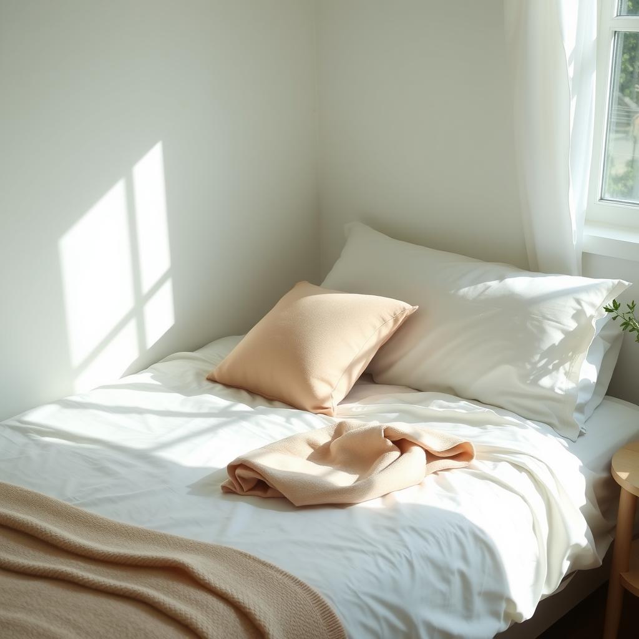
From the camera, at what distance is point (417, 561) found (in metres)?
1.53

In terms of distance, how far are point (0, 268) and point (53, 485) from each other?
2.33ft

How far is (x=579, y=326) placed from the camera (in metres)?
2.09

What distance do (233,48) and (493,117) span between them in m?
0.91

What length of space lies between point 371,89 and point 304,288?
804mm

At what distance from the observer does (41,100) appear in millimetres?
2182

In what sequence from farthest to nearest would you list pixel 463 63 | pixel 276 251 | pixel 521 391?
pixel 276 251
pixel 463 63
pixel 521 391

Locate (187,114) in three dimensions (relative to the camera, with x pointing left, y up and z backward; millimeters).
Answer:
(437, 679, -2559)

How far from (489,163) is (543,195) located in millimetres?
306

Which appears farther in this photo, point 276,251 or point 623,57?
point 276,251

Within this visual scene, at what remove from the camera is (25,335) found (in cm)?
228

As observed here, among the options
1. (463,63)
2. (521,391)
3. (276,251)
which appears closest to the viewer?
(521,391)

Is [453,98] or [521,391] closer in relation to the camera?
[521,391]

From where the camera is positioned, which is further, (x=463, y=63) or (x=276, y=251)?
(x=276, y=251)

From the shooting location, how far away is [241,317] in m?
2.91

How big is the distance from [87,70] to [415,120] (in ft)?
3.58

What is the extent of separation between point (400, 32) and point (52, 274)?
4.61ft

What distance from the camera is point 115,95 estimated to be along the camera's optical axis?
235 cm

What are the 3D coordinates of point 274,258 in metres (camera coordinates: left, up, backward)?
(0.17, 0.24, -2.96)

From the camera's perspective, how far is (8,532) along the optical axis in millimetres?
1572

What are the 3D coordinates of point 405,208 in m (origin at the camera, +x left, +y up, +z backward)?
(-0.31, 0.40, -2.79)

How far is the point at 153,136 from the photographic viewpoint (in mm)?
2477

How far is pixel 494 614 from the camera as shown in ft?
5.28
